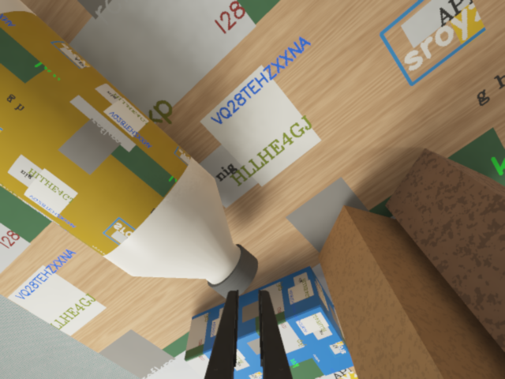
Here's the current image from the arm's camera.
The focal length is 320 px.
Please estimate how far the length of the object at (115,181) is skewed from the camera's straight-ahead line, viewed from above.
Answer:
About 40 degrees.
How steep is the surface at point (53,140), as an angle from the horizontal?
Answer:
About 26 degrees.
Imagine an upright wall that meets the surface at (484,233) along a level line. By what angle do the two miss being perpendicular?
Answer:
About 90 degrees.
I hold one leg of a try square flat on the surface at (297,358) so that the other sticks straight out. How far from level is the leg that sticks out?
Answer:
About 90 degrees.
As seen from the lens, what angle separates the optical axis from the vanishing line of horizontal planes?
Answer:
About 64 degrees.
